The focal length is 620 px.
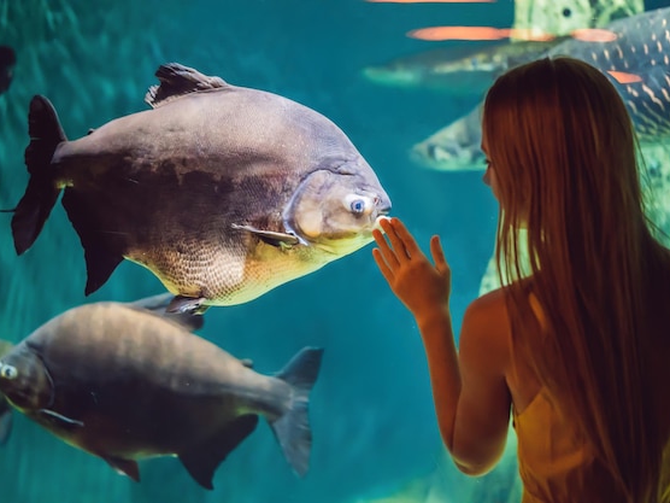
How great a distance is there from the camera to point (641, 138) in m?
3.88

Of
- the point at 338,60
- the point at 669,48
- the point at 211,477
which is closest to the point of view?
the point at 211,477

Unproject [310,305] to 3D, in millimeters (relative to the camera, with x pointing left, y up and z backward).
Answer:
(196, -432, -4929)

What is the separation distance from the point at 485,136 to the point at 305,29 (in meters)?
3.46

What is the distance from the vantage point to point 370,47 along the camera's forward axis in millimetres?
4809

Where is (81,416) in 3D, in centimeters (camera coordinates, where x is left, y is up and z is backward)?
(115, -75, -283)

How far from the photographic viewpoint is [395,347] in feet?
17.3

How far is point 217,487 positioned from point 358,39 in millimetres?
3456

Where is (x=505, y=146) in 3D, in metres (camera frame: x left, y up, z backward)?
(-0.34, 0.21, -1.21)

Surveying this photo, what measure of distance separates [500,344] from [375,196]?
51 centimetres

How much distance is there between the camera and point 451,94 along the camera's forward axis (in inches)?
202

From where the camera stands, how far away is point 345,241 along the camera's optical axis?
4.98 ft

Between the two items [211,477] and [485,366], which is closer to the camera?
[485,366]

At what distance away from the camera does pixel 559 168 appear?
1.17 meters

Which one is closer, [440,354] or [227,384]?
[440,354]

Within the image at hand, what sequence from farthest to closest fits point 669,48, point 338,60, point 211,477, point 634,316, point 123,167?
point 338,60 > point 669,48 > point 211,477 > point 123,167 > point 634,316

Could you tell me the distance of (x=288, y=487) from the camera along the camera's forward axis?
463 centimetres

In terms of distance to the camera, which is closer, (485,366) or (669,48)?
(485,366)

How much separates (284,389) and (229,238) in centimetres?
160

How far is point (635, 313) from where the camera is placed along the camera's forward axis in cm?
117

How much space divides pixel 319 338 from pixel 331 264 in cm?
60

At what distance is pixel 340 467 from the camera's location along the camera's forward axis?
5019 mm

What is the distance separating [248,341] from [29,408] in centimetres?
177
